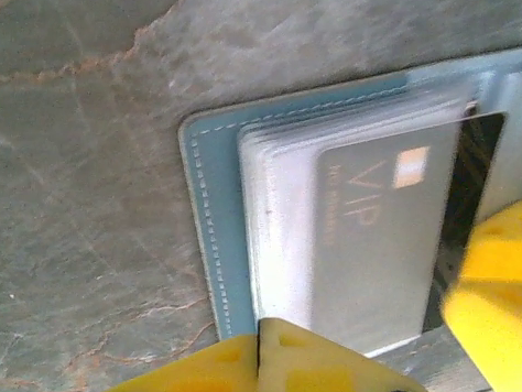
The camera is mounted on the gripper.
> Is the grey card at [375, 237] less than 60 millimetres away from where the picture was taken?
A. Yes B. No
B. No
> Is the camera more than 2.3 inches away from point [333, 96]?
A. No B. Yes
B. Yes
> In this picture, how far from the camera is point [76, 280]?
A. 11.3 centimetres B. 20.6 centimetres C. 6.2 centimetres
A. 11.3 centimetres
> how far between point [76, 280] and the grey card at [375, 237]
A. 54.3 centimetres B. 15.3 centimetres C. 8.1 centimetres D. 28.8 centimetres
C. 8.1 centimetres
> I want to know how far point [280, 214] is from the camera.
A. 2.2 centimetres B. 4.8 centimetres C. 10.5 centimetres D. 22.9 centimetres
C. 10.5 centimetres
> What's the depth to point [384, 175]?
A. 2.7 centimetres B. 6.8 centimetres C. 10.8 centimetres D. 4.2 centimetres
C. 10.8 centimetres
